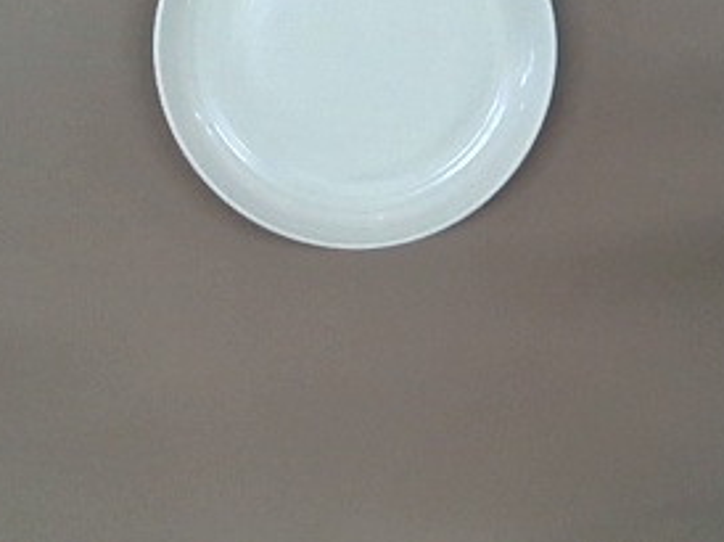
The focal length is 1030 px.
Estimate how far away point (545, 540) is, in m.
0.603
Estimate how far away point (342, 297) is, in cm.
56.6
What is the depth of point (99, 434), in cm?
59.0
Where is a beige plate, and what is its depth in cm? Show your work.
Location: (355, 43)
Edges: (154, 48), (558, 48)
Span in pixels = 558 − 154 = 404 px
Physical span ≈ 20.1 cm
Depth = focal length × physical span / span in pixels = 1030 × 20.1 / 404 = 51.2 cm
